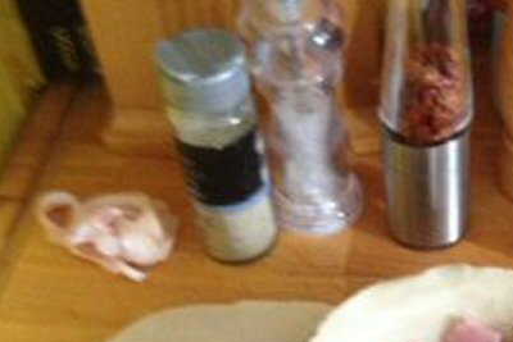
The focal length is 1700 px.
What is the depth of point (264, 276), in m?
0.851
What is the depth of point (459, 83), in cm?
79.5
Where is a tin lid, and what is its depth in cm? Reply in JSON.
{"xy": [203, 71], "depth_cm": 76.4}
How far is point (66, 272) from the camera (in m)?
0.863
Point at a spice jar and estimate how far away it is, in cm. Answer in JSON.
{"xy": [218, 140], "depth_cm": 78.7}
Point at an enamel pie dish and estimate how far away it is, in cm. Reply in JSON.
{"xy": [425, 327], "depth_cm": 77.3}
